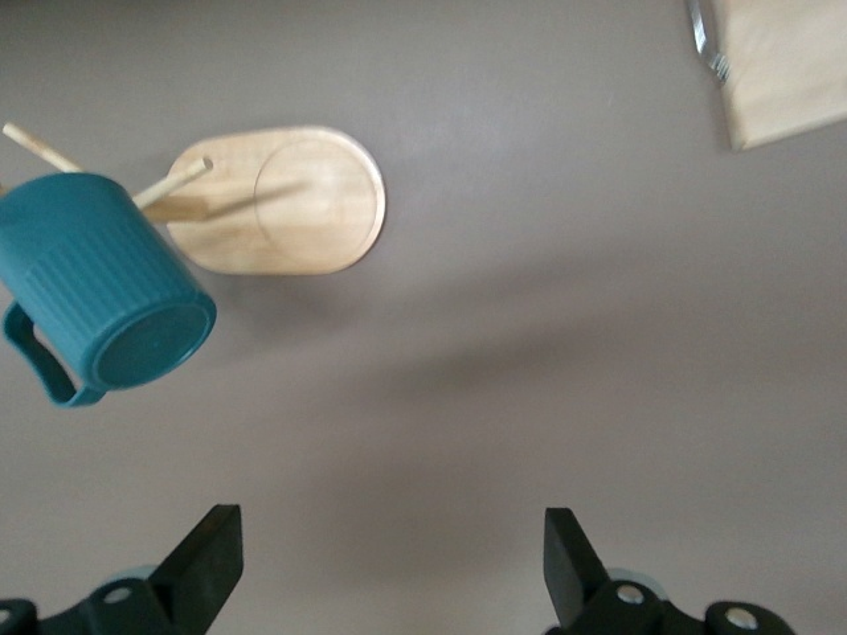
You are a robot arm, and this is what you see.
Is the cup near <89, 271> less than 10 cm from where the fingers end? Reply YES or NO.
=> NO
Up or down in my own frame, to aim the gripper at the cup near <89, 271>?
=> up
